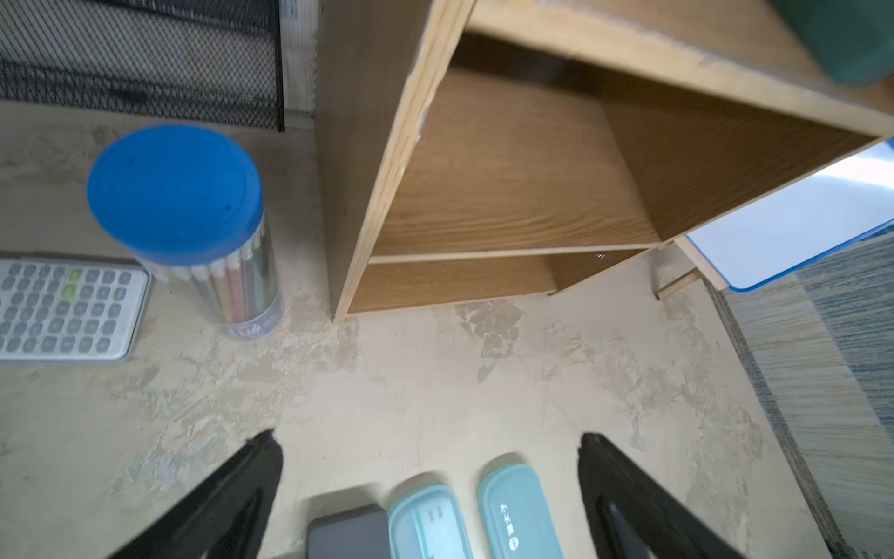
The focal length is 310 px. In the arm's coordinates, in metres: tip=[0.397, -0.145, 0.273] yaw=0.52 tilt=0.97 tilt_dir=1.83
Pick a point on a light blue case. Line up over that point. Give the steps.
Light blue case: at (513, 507)
Where the gripper would land: (342, 440)
Offset right in the picture: about 0.180 m
Offset up in the picture: about -0.059 m
Picture right, in the arm's axes = (cos(yaw), sin(yaw)) = (cos(0.52), sin(0.52)) = (0.868, 0.497)
Picture up, in the arm's axes = (-sin(yaw), cos(yaw)) = (-0.497, 0.868)
Move = offset right * picture right + offset up * picture up = 0.180 * (0.868, 0.497) + (-0.059) * (-0.497, 0.868) = (0.186, 0.038) m
Goal = tip + move = (0.397, -0.145) + (0.186, 0.038) = (0.583, -0.107) m
Distance to move = sqrt(0.186^2 + 0.038^2) = 0.190 m
Lined up before the move (within 0.02 m)? 0.190 >= 0.02, so no
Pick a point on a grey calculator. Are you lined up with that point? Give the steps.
Grey calculator: at (72, 305)
Where the gripper would land: (342, 440)
Offset right in the picture: about -0.236 m
Offset up in the picture: about 0.096 m
Picture right, in the arm's axes = (cos(yaw), sin(yaw)) = (cos(0.52), sin(0.52)) = (0.868, 0.497)
Picture up, in the arm's axes = (-sin(yaw), cos(yaw)) = (-0.497, 0.868)
Move = offset right * picture right + offset up * picture up = -0.236 * (0.868, 0.497) + 0.096 * (-0.497, 0.868) = (-0.253, -0.034) m
Goal = tip + move = (0.397, -0.145) + (-0.253, -0.034) = (0.144, -0.179) m
Distance to move = sqrt((-0.253)^2 + (-0.034)^2) = 0.255 m
Lined up (within 0.02 m)? 0.255 >= 0.02, so no
